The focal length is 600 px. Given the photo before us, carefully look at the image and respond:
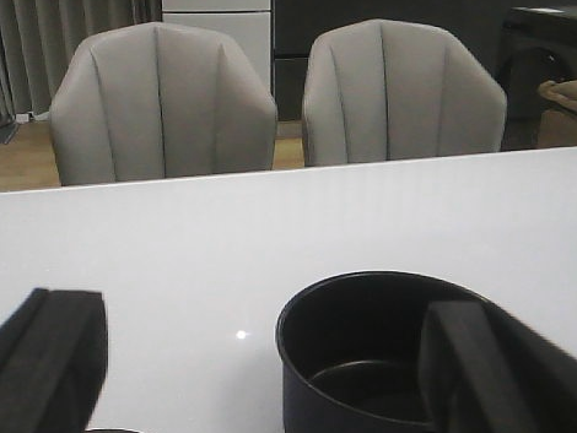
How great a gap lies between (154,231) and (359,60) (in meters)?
0.812

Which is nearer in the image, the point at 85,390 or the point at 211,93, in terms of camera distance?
the point at 85,390

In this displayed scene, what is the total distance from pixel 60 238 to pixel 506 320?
0.713 metres

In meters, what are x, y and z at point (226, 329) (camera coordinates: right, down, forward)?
(-0.058, 0.106, 0.568)

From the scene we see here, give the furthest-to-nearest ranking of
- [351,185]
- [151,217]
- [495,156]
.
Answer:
[495,156] > [351,185] > [151,217]

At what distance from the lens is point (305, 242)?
73.6 cm

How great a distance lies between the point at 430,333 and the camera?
0.105 metres

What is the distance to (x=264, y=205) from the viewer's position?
83.7 centimetres

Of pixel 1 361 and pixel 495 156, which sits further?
pixel 495 156

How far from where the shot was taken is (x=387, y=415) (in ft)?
1.537

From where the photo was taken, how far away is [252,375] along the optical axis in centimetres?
50.6

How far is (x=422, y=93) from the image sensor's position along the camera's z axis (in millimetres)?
1419

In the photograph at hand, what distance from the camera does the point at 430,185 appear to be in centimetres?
90.9

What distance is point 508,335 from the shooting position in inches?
3.68

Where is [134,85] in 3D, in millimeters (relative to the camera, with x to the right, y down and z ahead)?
(-340, -290, 1310)

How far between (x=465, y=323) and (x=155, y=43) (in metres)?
1.351

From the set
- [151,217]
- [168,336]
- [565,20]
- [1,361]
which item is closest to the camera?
[1,361]

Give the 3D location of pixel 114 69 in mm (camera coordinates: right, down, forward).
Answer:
(-377, -320, 1286)

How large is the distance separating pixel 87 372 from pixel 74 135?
1.209 metres

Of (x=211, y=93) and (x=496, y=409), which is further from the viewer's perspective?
(x=211, y=93)

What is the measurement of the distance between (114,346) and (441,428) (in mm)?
487

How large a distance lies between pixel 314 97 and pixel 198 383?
905 mm

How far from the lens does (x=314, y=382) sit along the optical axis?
1.630ft
